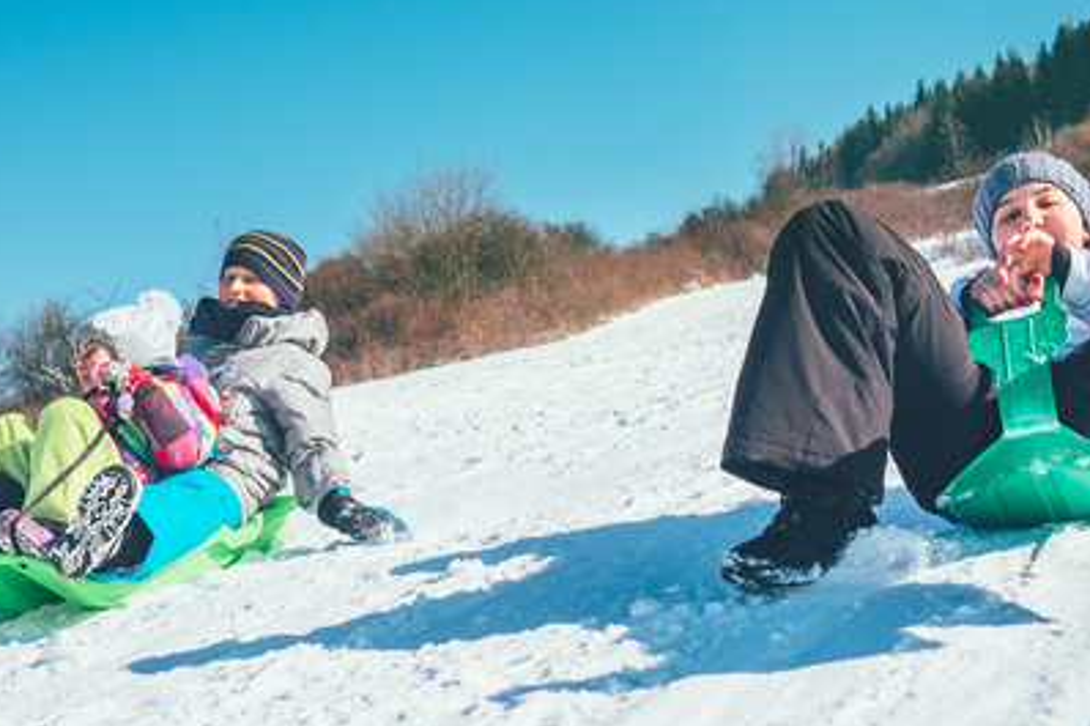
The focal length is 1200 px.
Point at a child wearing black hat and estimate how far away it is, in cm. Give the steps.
Position in the image: (277, 387)
Edges: (231, 242), (335, 530)
Span in pixels = sqrt((335 - 231)^2 + (530 - 242)^2) = 306 px
Actual span: about 66.2 cm
Distance from the camera = focal length * actual span / span in pixels = 1200 * 66.2 / 306 = 259.6 cm
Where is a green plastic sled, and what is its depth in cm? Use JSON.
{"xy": [97, 590], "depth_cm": 212.3}
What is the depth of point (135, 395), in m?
2.276
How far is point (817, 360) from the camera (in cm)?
155.2
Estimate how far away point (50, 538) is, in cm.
205.8
